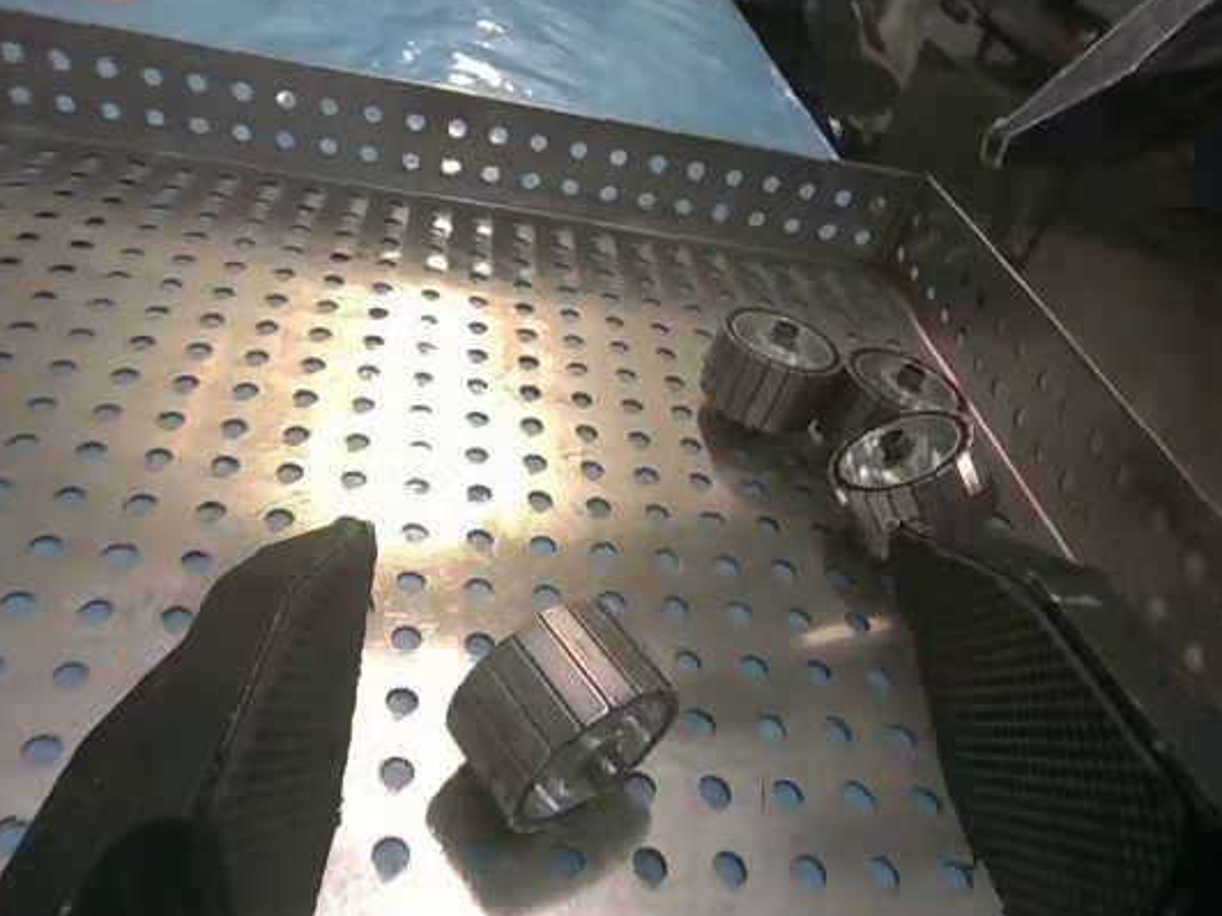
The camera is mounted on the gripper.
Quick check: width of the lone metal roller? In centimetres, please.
3.5
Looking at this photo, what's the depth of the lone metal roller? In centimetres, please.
14.3
